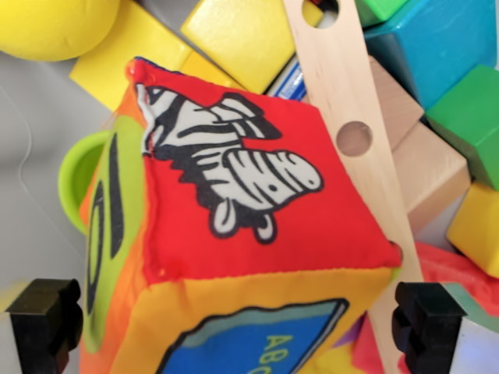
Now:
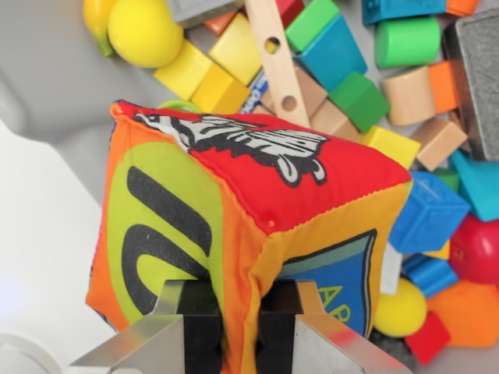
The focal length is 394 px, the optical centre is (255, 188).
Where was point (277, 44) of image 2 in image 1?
[326, 9]
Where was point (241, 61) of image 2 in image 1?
[248, 47]
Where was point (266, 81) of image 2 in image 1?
[299, 87]
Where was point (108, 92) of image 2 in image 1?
out of view
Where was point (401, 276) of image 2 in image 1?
out of view
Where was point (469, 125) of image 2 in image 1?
out of view
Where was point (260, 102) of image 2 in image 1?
hidden
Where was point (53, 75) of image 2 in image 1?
out of view
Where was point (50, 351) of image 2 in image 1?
out of view
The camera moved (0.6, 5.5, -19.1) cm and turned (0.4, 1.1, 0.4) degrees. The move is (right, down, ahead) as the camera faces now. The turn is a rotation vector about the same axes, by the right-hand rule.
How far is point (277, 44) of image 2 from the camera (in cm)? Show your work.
Same point in image 1: (326, 9)
Lens distortion: small
Corrected for the turn = (326, 9) rotated by (-0.4, -1.1, -0.4) degrees = (317, 12)
Disparity in x = 317 - 277 = 40 px
Pixels from centre = 317 - 255 = 62 px
Depth = (focal length * move right - pixels from centre * move ahead) / disparity = (394 * 0.6 - 62 * (-19.1)) / 40 = (236.4 - (-1184.2)) / 40 = 1420.6 / 40 = 35.5 cm
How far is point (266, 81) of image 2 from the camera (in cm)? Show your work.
Same point in image 1: (299, 87)
Lens distortion: small
Corrected for the turn = (299, 87) rotated by (-0.4, -1.1, -0.4) degrees = (291, 90)
Disparity in x = 291 - 266 = 25 px
Pixels from centre = 291 - 255 = 36 px
Depth = (focal length * move right - pixels from centre * move ahead) / disparity = (394 * 0.6 - 36 * (-19.1)) / 25 = (236.4 - (-687.6)) / 25 = 924 / 25 = 37.0 cm
